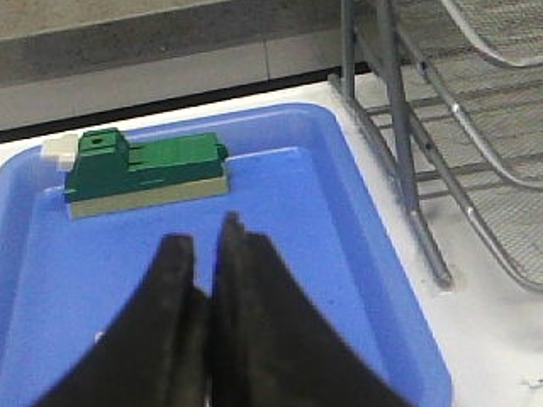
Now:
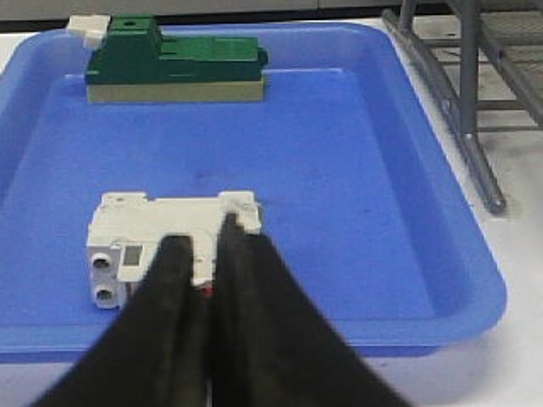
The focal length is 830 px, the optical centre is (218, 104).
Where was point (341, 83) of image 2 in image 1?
[297, 163]
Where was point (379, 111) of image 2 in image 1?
[332, 194]
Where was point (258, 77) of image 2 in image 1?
[221, 172]
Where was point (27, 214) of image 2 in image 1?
[31, 349]
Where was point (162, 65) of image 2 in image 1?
[132, 175]
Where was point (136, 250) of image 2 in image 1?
hidden
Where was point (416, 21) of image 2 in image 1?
[358, 81]
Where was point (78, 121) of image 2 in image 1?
[64, 239]
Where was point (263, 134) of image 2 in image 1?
hidden
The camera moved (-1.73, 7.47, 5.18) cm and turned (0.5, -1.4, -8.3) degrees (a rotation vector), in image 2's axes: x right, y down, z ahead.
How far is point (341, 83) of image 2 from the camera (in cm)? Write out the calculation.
In image 1: (297, 163)
Lens distortion: small
Without the rotation = (297, 163) rotated by (-0.5, 1.4, 8.3) degrees = (308, 183)
Parallax in y = 183 − 83 = 100 px
Pixels from centre = 183 − 104 = 79 px
Depth = (focal length × move down − pixels from centre × move ahead) ÷ parallax = (830 × 7.47 − 79 × 5.18) ÷ 100 = (6200.1 − 409.22) ÷ 100 = 5790.88 ÷ 100 = 57.9 cm
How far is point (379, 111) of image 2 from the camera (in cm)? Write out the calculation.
In image 1: (332, 194)
Lens distortion: small
Without the rotation = (332, 194) rotated by (-0.5, 1.4, 8.3) degrees = (338, 219)
Parallax in y = 219 − 111 = 108 px
Pixels from centre = 219 − 104 = 115 px
Depth = (focal length × move down − pixels from centre × move ahead) ÷ parallax = (830 × 7.47 − 115 × 5.18) ÷ 108 = (6200.1 − 595.7) ÷ 108 = 5604.4 ÷ 108 = 51.9 cm
